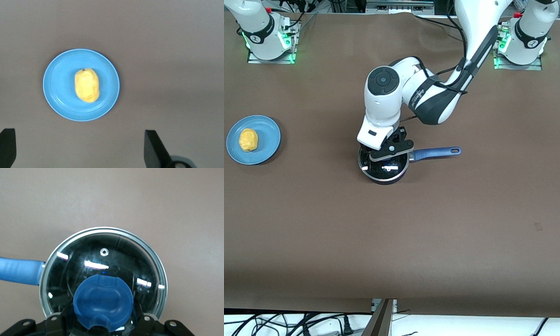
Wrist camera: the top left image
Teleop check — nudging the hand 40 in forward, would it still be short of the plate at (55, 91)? No
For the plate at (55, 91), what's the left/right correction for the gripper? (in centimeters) left: 9.5
